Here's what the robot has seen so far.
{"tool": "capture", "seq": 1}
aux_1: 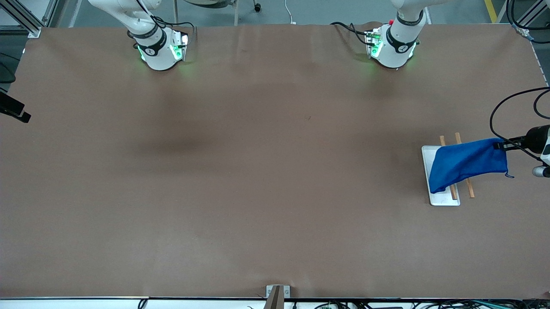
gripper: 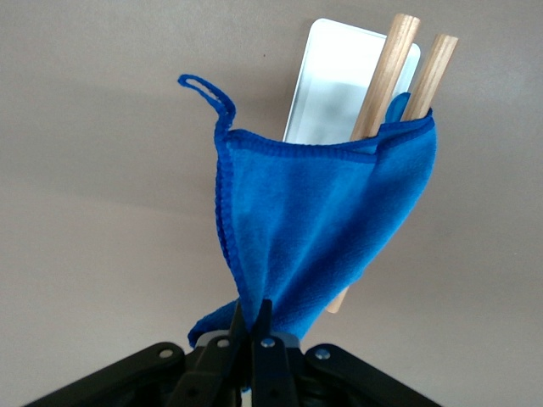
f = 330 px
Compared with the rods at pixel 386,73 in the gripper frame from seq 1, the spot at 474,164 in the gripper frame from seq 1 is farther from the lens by 6.8 inches.
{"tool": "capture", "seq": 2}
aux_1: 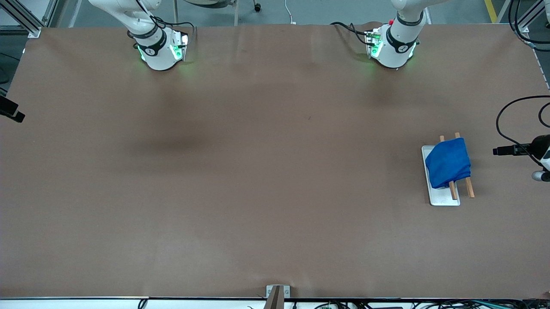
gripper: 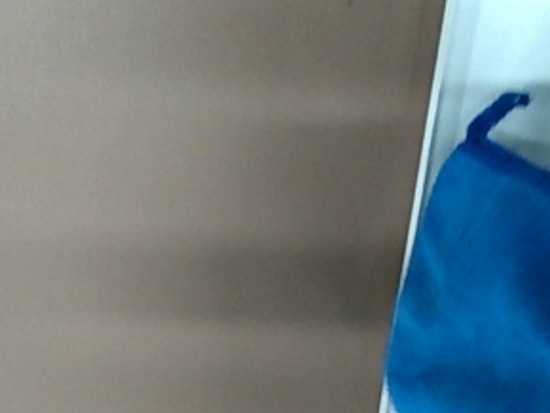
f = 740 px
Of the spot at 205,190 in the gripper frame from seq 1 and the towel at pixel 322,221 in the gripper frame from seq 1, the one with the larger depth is the spot at 205,190 in the gripper frame from seq 1.
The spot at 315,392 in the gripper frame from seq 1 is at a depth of 4.2 inches.
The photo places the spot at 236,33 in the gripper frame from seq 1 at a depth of 11.9 inches.
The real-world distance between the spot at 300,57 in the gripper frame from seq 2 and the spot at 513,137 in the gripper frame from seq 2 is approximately 3.7 inches.
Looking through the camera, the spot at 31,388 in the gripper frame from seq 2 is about 13.2 inches away.
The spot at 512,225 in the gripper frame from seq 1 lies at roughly 15.7 inches from the camera.
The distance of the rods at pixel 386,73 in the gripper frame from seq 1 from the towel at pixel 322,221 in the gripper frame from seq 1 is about 3.9 inches.
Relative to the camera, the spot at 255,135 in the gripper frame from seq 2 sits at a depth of 12.1 inches.
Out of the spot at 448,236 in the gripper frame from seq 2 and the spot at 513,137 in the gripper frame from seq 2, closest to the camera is the spot at 448,236 in the gripper frame from seq 2.
